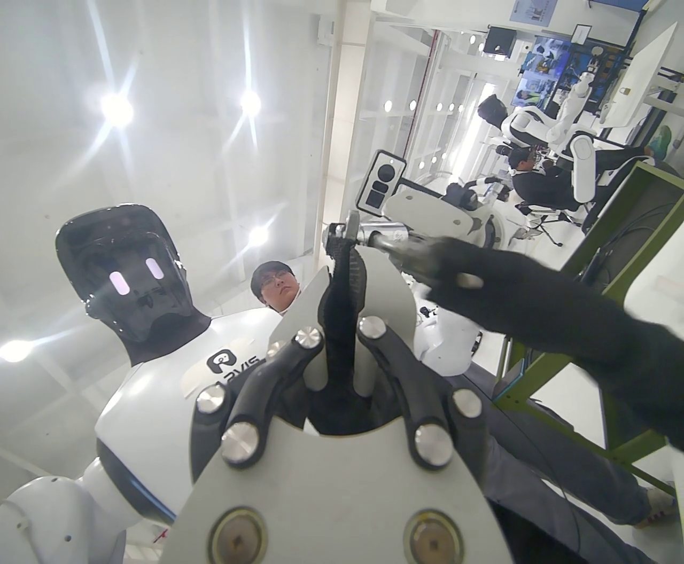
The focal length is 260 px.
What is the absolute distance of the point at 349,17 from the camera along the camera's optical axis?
4.13 meters

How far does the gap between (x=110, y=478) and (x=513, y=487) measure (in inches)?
37.20

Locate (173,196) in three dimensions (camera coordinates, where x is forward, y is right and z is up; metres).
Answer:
(3.619, -2.447, 1.091)

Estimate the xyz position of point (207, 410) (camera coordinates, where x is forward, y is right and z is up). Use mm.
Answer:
(68, -37, -38)

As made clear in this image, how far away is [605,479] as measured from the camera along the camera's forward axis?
640 millimetres

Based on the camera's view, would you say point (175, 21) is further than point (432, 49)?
No

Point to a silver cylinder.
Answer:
(386, 235)

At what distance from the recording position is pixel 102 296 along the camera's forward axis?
0.36m

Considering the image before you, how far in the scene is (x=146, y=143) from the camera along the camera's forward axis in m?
3.11

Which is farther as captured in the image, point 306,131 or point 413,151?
point 413,151

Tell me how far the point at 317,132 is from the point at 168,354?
5.38 meters

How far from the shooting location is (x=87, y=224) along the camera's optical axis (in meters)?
0.35

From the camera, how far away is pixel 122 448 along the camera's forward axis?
254mm

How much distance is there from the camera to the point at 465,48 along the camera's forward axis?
19.139 feet

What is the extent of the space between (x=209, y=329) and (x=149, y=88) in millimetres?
3990

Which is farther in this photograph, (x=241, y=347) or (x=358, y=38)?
(x=358, y=38)

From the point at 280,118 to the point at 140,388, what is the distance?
4.87 m

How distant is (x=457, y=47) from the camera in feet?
19.15
